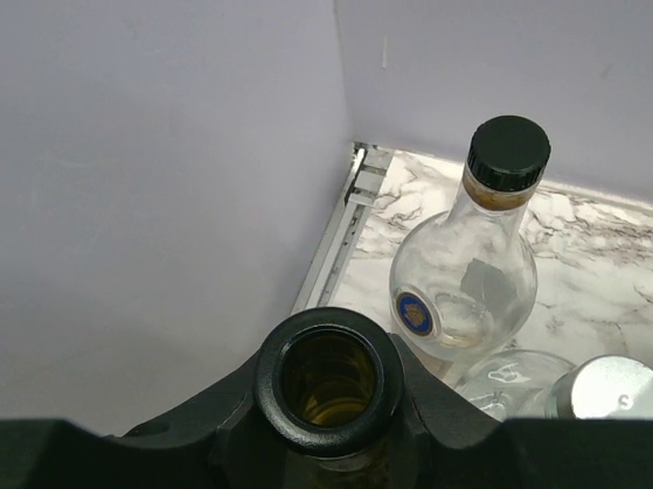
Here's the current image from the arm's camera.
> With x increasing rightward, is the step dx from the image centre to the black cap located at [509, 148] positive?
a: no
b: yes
b: yes
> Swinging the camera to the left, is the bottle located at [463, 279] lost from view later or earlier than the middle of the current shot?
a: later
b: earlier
b: earlier
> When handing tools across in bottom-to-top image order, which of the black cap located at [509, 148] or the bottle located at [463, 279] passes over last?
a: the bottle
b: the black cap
b: the black cap
